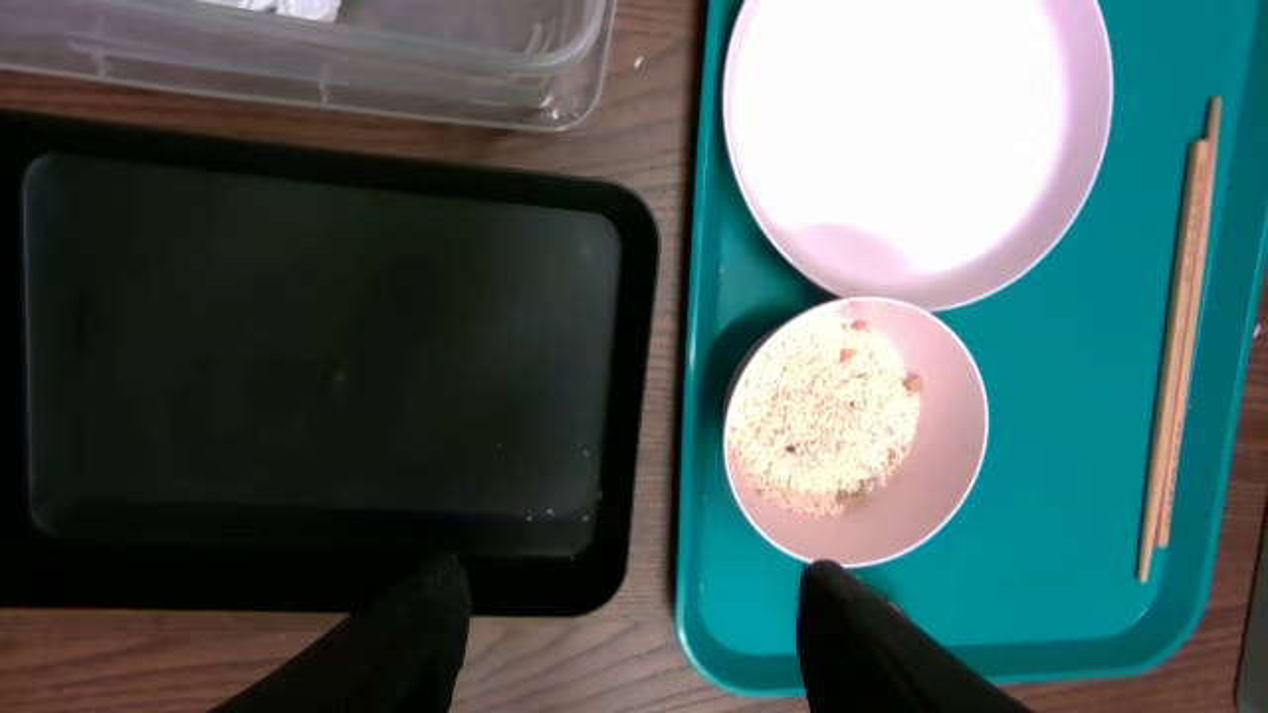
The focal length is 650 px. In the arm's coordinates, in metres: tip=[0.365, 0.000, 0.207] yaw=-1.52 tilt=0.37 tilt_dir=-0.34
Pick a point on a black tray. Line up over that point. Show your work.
Black tray: pixel (337, 329)
Where the gripper would land: (569, 377)
Gap right in the image ≈ -0.103 m
Gap up in the image ≈ 0.022 m
Image right, in the arm's axes = (cos(yaw), sin(yaw)) = (cos(-1.52), sin(-1.52)) = (0.051, -0.999)
Image up, in the arm's axes = (-sin(yaw), cos(yaw)) = (0.999, 0.051)
Move = gap right × image right + gap up × image up = -0.103 × (0.051, -0.999) + 0.022 × (0.999, 0.051) = (0.017, 0.104) m
Target = tip + move = (0.365, 0.000) + (0.017, 0.104) = (0.382, 0.104) m
Length of the move = √(0.017² + 0.104²) = 0.105 m
Lined up before the move (within 0.02 m)? 0.105 ≥ 0.02, so no
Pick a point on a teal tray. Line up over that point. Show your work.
Teal tray: pixel (1019, 587)
Where the gripper would land: (569, 377)
Gap right in the image ≈ 0.248 m
Gap up in the image ≈ -0.121 m
Image right, in the arm's axes = (cos(yaw), sin(yaw)) = (cos(-1.52), sin(-1.52)) = (0.051, -0.999)
Image up, in the arm's axes = (-sin(yaw), cos(yaw)) = (0.999, 0.051)
Move = gap right × image right + gap up × image up = 0.248 × (0.051, -0.999) + (-0.121) × (0.999, 0.051) = (-0.108, -0.254) m
Target = tip + move = (0.365, 0.000) + (-0.108, -0.254) = (0.257, -0.254) m
Length of the move = √((-0.108)² + (-0.254)²) = 0.276 m
Lined up before the move (within 0.02 m)? 0.276 ≥ 0.02, so no
